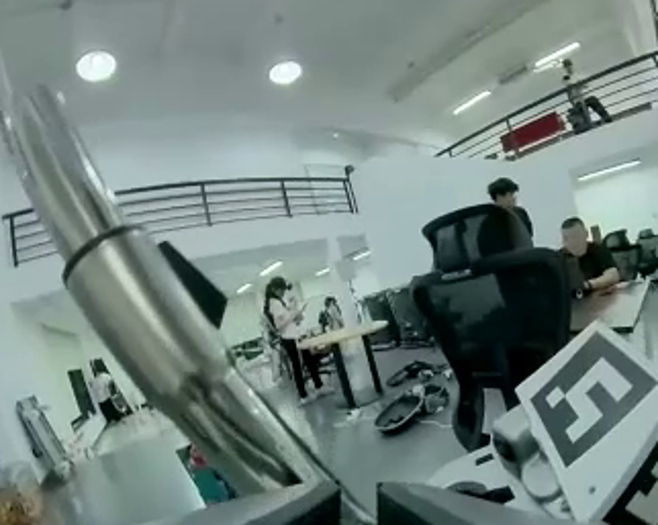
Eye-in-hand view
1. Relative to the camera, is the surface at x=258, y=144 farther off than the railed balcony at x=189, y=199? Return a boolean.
true
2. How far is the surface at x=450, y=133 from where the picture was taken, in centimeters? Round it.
933 cm
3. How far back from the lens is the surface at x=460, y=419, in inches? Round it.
37 in
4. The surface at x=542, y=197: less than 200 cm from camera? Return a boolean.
false
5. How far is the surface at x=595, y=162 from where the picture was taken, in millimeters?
4392 mm
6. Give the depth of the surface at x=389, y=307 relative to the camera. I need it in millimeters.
5510 mm
